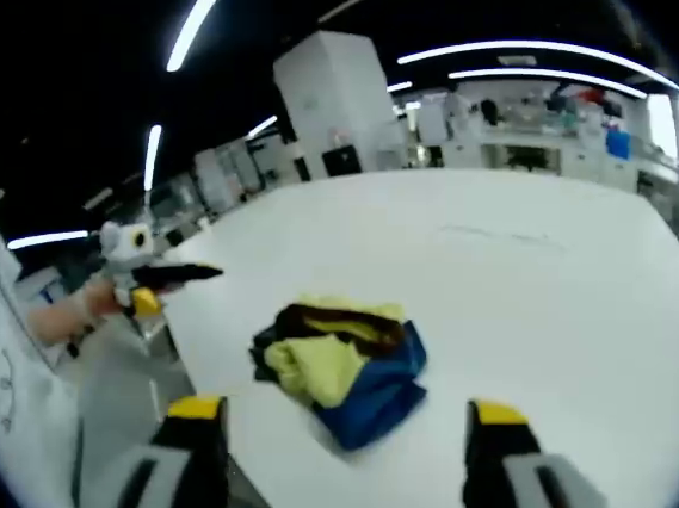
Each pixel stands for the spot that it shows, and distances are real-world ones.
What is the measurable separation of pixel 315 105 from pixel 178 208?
376.1cm

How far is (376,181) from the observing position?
1.12 m

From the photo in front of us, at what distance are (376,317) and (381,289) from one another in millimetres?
142

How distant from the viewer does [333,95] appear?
248.7cm

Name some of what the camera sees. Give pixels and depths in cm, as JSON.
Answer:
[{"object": "blue panel", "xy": [372, 394], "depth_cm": 20.0}]

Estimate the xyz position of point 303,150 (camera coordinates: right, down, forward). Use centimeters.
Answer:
(-47.8, -140.6, 316.9)

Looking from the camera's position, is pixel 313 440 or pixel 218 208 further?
pixel 218 208

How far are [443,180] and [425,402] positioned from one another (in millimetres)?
867

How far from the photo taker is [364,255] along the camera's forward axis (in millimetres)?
518

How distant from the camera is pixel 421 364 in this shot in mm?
246

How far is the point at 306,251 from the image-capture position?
0.63m

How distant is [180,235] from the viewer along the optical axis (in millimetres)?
3955

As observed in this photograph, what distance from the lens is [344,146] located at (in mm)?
2686

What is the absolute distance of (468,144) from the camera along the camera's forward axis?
197.4 centimetres

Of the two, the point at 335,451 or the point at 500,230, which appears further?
the point at 500,230

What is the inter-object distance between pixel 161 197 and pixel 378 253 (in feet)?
18.41

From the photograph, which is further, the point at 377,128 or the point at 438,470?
the point at 377,128

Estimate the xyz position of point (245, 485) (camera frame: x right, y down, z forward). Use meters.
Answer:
(-0.100, 0.234, 0.159)
